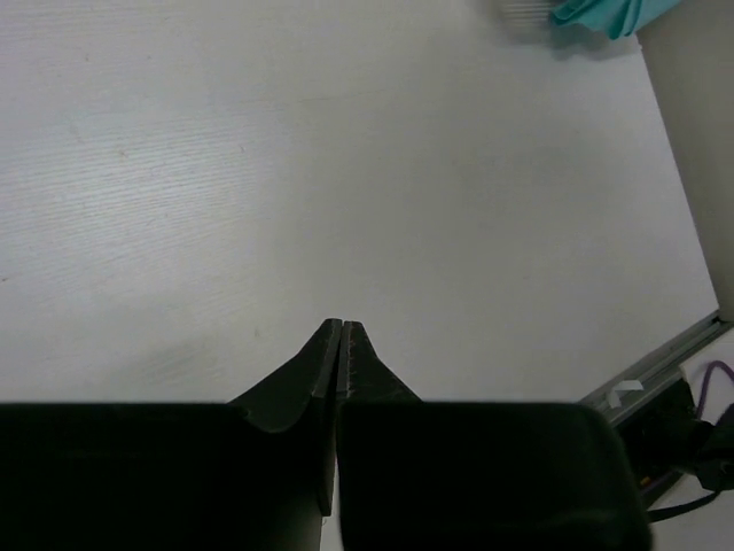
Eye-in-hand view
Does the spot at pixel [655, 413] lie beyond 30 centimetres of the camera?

Yes

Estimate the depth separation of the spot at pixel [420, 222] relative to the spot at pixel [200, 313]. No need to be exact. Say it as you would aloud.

Ten centimetres

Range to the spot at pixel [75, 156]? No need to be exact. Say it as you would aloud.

Thirty-two centimetres

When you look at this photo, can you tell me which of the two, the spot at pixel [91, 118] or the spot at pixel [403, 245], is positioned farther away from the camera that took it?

The spot at pixel [403, 245]

